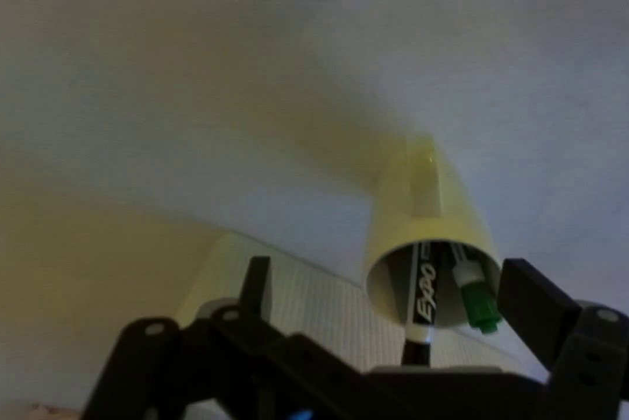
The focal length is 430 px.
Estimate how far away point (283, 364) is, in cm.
8.8
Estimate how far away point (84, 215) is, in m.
0.402
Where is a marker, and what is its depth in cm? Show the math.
Pixel: (427, 249)
Opposite edges: (408, 302), (436, 305)
Apparent size = √((436 - 408)² + (305 - 302)²) = 28 px
Physical size ≈ 1.5 cm
Depth = focal length · physical size / apparent size = 430 · 1.5 / 28 = 23.0 cm
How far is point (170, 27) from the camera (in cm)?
27.5
